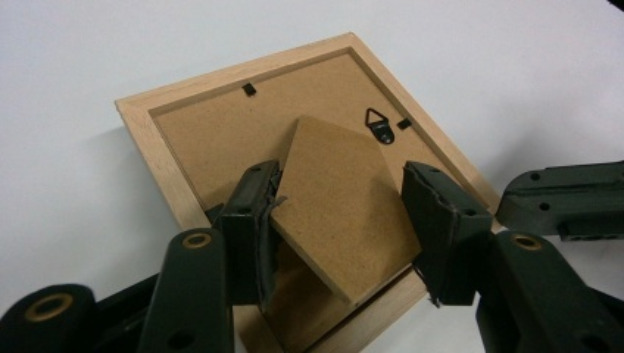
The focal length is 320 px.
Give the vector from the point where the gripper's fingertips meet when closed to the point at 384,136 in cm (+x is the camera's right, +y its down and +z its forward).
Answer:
(2.3, -2.6, 3.1)

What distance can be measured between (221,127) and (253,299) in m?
0.08

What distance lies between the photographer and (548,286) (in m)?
0.05

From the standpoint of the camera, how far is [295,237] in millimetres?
74

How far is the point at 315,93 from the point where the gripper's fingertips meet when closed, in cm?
5.8

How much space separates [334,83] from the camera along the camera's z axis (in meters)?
0.15

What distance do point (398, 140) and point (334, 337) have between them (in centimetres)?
8.7

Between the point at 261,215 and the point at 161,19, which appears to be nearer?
the point at 261,215

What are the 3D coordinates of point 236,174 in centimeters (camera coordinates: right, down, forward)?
(-2.9, -0.1, 12.1)

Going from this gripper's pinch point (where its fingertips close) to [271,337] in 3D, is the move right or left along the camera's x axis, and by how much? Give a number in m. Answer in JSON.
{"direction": "left", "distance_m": 0.021}

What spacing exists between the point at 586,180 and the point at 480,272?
0.249 ft

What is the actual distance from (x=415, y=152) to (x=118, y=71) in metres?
0.15

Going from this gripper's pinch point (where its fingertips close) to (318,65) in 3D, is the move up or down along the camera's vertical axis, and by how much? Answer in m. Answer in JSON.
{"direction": "up", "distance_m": 0.062}

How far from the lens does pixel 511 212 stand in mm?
118

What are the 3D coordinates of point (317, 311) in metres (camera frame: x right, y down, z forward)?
(0.002, 0.043, 0.103)

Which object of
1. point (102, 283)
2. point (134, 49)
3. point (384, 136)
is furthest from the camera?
point (134, 49)

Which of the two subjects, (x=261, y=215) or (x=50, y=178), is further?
(x=50, y=178)

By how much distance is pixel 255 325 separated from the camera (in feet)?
0.29

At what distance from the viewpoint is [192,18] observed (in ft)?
0.62

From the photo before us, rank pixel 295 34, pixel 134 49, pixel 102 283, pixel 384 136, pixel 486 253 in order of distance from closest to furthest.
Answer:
pixel 486 253 → pixel 102 283 → pixel 384 136 → pixel 134 49 → pixel 295 34

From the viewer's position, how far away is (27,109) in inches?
5.61

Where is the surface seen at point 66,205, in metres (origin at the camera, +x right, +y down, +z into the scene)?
(-0.099, 0.011, 0.128)

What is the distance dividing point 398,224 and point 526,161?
15.8cm

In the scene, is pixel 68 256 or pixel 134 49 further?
pixel 134 49

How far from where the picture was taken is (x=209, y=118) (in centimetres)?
12.9

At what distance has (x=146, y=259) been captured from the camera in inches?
4.93

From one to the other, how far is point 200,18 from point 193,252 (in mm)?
176
